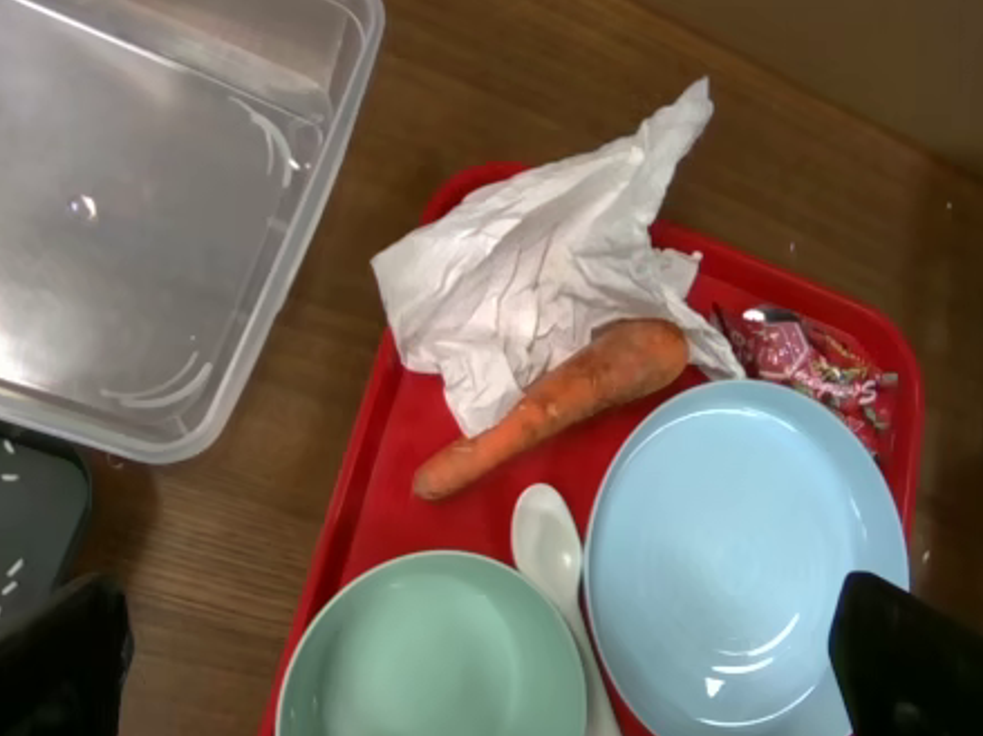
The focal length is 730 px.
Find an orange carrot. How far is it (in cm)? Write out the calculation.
Pixel: (628, 363)
Endpoints: (423, 463), (681, 333)
Span in the image = √((681 - 423)² + (463 - 333)²) = 289 px
Physical span ≈ 13.4 cm
Distance from the camera = focal length × physical span / span in the image = 730 × 13.4 / 289 = 33.8 cm
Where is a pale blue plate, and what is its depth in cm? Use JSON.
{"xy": [746, 511], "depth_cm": 37.6}
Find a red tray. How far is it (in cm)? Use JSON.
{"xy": [384, 524], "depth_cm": 32.4}
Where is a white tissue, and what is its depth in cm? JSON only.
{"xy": [538, 265], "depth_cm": 34.1}
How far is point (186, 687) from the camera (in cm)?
29.2
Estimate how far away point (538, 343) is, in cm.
33.7
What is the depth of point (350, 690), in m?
0.304
